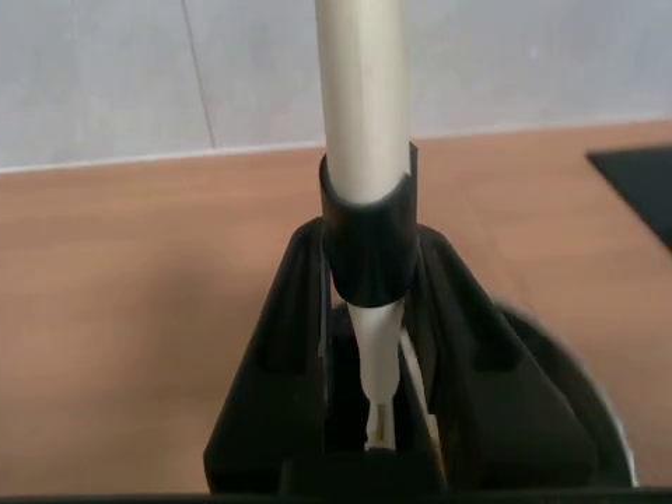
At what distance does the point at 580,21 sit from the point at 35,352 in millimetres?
747

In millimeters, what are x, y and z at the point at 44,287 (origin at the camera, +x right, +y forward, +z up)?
(-287, 439, -35)

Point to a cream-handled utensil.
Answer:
(363, 98)

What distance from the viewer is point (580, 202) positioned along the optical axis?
57.7 centimetres

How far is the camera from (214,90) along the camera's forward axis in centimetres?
57.8

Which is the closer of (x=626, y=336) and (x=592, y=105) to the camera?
(x=626, y=336)

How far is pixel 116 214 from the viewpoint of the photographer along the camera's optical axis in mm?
511

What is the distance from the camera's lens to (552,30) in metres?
0.606

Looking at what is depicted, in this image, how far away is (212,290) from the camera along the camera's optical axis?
45.0 centimetres

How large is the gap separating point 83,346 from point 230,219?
0.655 ft

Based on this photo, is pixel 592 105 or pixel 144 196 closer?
pixel 144 196

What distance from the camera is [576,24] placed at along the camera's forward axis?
0.605 m

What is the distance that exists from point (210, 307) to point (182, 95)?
301 mm

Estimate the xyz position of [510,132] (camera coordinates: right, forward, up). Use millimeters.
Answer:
(263, 679, 181)

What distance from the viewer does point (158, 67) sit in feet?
1.798

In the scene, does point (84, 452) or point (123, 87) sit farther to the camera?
point (123, 87)

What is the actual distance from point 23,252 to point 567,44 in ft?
2.398

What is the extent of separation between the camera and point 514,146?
65.2 centimetres
